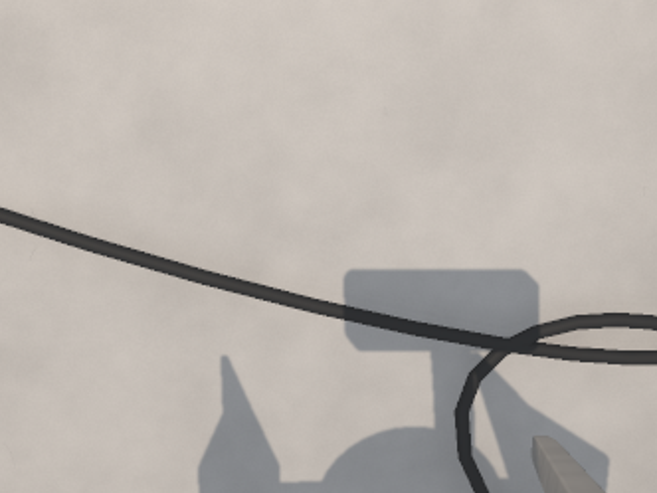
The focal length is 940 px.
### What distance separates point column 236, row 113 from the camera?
35.9 cm

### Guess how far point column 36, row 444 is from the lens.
40.2 cm

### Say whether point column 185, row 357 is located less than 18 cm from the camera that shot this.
No

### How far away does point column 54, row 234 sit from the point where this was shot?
36.4 cm

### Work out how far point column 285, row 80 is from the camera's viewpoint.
35.6 cm

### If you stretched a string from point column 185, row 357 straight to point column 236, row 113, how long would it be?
10.6 cm

